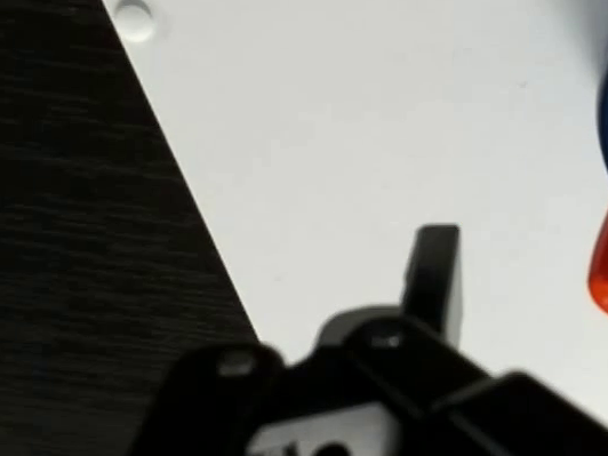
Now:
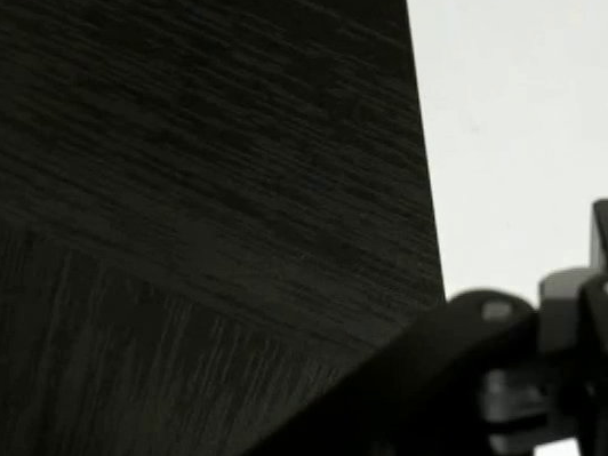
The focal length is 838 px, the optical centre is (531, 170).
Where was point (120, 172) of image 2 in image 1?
[25, 394]
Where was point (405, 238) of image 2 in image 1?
hidden
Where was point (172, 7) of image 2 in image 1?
[38, 219]
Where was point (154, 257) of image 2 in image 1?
out of view
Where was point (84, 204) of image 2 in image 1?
out of view
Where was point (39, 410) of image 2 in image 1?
out of view
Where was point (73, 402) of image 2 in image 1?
out of view
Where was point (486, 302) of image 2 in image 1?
on the gripper
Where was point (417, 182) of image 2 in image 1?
hidden
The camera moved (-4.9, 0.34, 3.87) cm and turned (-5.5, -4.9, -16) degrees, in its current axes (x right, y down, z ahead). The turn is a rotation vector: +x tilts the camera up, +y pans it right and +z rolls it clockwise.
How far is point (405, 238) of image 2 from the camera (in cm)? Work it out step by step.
In image 1: hidden, so can't triangulate
Estimated depth ≈ 97.7 cm
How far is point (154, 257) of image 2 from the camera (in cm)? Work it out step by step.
In image 1: out of view, so can't triangulate
Estimated depth ≈ 103.0 cm
